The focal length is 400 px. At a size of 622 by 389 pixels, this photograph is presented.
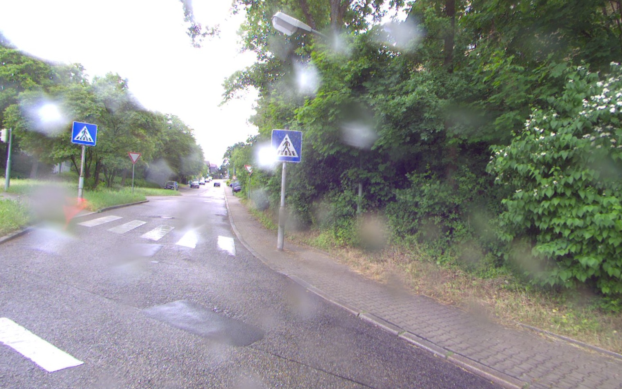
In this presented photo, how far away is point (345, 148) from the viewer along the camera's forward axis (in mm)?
10220

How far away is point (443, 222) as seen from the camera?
9000mm

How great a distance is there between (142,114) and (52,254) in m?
14.4

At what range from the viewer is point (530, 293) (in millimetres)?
6607

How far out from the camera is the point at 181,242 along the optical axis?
10846 mm

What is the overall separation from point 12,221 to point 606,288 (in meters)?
11.3

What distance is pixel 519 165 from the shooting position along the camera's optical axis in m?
6.16

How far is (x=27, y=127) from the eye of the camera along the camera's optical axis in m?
18.0

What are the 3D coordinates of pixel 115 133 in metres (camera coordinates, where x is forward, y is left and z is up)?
(20.85, 9.80, 2.95)

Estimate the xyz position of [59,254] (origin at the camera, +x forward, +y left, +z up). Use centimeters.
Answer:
(760, 462, -107)

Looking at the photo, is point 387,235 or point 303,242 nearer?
point 387,235

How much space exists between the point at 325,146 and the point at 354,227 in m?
2.21

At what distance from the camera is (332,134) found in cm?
1052

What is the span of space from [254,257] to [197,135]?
68.0 m

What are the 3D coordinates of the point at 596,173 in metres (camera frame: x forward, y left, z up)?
(5.29, -3.87, 0.28)

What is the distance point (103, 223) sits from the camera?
12770mm

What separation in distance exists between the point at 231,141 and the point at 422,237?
2247cm

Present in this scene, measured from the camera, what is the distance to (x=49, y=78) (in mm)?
43974

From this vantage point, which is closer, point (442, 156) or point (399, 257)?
point (399, 257)

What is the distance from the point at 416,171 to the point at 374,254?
2472 millimetres

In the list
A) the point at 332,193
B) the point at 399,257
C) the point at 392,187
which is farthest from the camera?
the point at 332,193

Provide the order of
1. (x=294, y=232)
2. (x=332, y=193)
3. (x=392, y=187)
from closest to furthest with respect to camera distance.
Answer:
(x=392, y=187), (x=332, y=193), (x=294, y=232)

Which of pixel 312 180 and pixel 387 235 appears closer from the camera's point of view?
pixel 387 235
